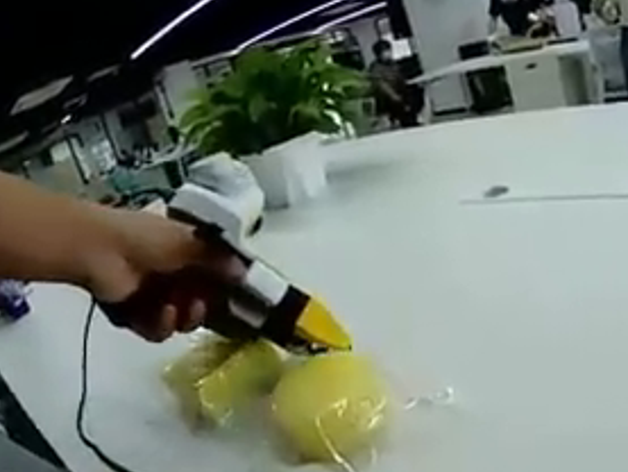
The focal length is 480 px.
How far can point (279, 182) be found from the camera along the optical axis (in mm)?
950

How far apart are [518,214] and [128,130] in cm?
626.5

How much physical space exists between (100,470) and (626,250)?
544 mm

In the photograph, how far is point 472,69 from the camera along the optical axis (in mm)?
3360

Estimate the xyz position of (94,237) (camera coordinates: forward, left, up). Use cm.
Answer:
(33.0, 16.5, 0.3)

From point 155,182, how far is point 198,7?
2192 mm

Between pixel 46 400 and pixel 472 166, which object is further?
pixel 472 166

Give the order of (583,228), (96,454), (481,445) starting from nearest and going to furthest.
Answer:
(481,445) < (96,454) < (583,228)

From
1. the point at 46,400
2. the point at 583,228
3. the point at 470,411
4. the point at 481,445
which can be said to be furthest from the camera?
the point at 46,400

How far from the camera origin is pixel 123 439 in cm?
40.5

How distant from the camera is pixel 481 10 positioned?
4.554 metres

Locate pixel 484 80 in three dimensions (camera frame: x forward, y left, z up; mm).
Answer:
(3949, -1462, 1434)

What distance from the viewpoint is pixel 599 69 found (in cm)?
258.6

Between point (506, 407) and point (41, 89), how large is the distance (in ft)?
21.401

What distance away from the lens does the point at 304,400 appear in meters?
0.303

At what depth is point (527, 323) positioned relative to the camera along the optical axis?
353mm

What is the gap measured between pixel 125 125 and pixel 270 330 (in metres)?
6.374

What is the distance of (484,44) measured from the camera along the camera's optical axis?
4536mm

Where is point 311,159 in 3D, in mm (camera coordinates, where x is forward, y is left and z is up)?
(955, 7, 153)

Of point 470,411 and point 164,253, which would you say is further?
point 164,253

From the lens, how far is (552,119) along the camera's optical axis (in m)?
1.033

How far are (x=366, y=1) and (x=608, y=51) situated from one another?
12.740 feet
